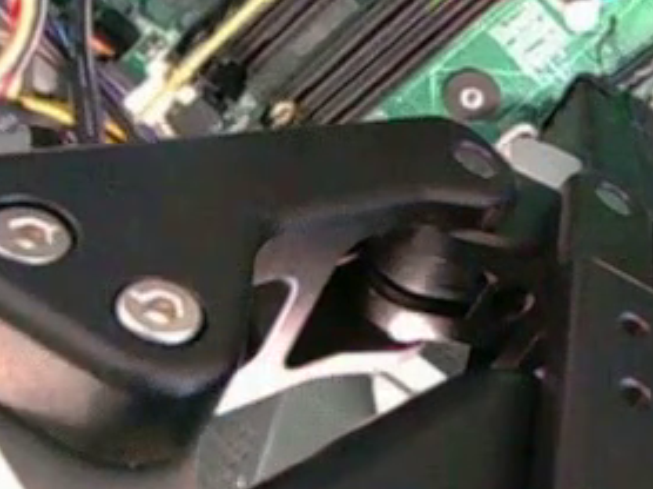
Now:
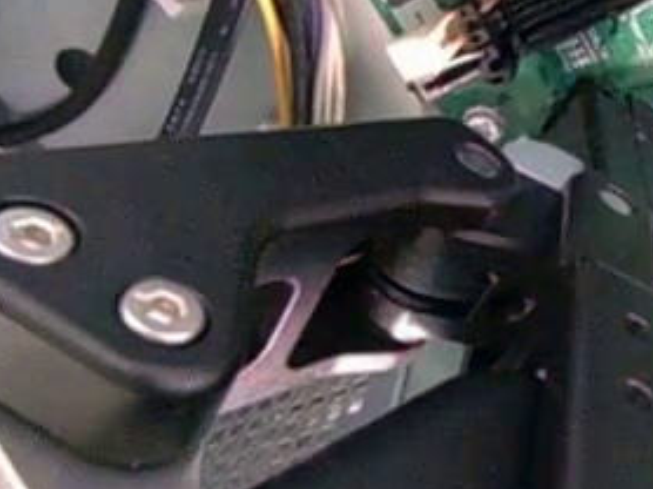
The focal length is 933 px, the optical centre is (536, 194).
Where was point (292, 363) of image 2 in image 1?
on the gripper
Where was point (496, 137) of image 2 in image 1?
hidden
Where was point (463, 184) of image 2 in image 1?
on the gripper
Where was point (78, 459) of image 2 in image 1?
on the gripper
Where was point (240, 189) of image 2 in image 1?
on the gripper
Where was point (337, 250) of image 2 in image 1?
on the gripper
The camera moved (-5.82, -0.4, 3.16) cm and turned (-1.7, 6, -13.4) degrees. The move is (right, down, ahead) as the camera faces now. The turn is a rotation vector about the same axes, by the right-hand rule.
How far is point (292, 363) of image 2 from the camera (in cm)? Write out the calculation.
Match in image 1: it moves with the camera, so can't triangulate
Depth by eye ≈ 10.1 cm
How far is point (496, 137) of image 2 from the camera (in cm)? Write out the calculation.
Match in image 1: hidden, so can't triangulate
Depth by eye ≈ 17.6 cm
